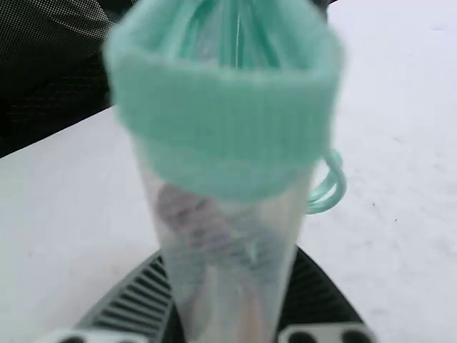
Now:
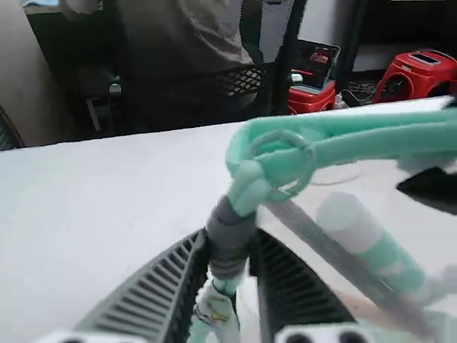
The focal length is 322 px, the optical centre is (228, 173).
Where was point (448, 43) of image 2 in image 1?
out of view
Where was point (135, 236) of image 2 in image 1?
[37, 278]
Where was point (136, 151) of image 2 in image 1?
[16, 184]
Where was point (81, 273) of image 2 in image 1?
out of view
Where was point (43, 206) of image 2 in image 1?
out of view
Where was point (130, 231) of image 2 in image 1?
[29, 274]
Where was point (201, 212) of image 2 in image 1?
[104, 223]
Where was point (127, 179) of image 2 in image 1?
[13, 218]
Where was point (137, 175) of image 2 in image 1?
[23, 209]
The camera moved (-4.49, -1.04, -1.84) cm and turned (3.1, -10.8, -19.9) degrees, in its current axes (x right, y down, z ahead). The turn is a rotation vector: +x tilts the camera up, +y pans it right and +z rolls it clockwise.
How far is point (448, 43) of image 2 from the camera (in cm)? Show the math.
Same point in image 1: out of view, so can't triangulate
Depth by eye ≈ 163.2 cm
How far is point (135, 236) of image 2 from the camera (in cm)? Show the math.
Same point in image 1: (37, 278)
Lens distortion: small
With the camera's turn undone = (37, 278) rotated by (-3.1, 10.8, 19.9) degrees = (85, 230)
Disparity in x = 85 - 135 = -50 px
Pixels from centre = 85 - 228 = -143 px
Depth = (focal length × move right - pixels from centre × move ahead) / disparity = (322 × (-4.49) - (-143) × (-1.84)) / (-50) = (-1445.78 - 263.12) / (-50) = -1708.9 / (-50) = 34.2 cm
